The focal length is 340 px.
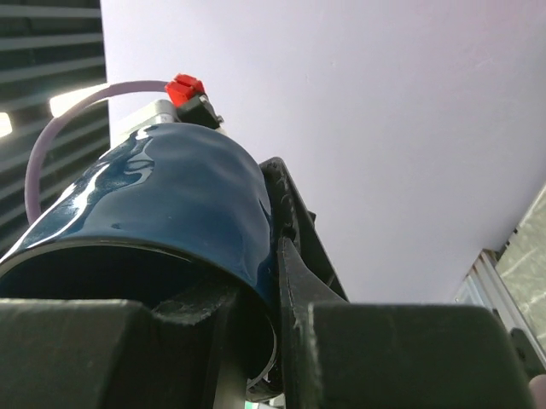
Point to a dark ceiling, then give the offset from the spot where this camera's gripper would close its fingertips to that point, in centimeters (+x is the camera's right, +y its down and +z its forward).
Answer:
(52, 34), offset (-134.0, -101.6, 181.6)

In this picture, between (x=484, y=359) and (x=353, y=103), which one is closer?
(x=484, y=359)

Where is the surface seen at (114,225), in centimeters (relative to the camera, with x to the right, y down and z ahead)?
(-4.6, 0.6, 9.3)

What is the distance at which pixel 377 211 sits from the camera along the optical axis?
718 millimetres

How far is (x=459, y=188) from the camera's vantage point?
66.2cm

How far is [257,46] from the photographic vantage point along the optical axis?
0.608 m

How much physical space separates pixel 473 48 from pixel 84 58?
2.435 metres

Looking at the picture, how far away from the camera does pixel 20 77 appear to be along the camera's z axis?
5.961 feet

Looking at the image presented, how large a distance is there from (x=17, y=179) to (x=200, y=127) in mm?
2386

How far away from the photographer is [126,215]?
9.8cm

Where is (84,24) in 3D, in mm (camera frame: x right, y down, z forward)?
(-1268, -1163, 2159)

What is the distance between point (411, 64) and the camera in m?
0.576

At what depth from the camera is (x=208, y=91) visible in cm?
66.2

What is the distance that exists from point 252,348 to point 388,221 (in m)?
0.652

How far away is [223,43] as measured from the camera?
615 millimetres

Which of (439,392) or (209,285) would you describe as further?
(209,285)

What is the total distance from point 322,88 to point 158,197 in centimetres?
56.7

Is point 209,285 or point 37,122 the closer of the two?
point 209,285
